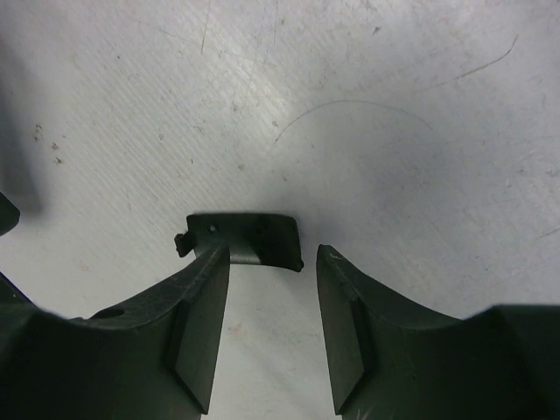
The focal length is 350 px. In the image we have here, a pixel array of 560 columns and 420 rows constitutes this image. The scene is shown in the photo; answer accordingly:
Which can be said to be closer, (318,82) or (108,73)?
(318,82)

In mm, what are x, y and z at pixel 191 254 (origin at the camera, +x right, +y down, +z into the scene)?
(-45, 24, 180)

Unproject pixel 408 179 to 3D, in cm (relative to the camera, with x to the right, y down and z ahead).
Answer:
(5.1, -1.1, 13.4)

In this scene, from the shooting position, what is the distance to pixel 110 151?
167mm

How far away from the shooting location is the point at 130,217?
18.1cm

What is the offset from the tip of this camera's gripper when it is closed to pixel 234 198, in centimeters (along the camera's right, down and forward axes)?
(-1.7, -2.4, 1.0)

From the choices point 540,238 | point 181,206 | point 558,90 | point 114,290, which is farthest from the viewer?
point 114,290

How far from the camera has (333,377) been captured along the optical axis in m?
0.11

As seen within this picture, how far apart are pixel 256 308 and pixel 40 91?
15.1 cm

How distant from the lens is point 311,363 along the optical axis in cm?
18.9

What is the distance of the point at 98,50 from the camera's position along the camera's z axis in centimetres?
14.7

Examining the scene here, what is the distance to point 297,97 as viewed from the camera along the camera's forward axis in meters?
0.13

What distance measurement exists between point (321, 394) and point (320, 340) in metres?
0.04

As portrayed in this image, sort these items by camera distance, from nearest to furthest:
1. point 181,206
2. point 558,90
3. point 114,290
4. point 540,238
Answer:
point 558,90
point 540,238
point 181,206
point 114,290

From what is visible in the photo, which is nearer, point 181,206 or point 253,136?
point 253,136

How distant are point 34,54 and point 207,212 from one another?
10.6cm

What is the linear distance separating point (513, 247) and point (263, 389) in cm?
15.8

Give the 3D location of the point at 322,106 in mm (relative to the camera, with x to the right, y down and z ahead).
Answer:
(17, -39, 132)

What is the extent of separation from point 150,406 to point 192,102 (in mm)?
116

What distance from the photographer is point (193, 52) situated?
0.14 meters

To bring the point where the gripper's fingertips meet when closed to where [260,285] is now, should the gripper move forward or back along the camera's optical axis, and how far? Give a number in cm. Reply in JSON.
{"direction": "forward", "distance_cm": 2.7}

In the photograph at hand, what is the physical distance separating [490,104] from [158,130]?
0.433ft

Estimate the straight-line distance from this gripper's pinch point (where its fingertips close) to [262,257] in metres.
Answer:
0.02

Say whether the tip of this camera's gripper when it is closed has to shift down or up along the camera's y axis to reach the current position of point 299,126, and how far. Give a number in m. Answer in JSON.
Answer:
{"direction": "up", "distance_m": 0.052}

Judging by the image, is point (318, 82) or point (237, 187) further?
point (237, 187)

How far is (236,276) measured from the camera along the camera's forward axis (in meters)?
0.18

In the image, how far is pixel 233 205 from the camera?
0.527ft
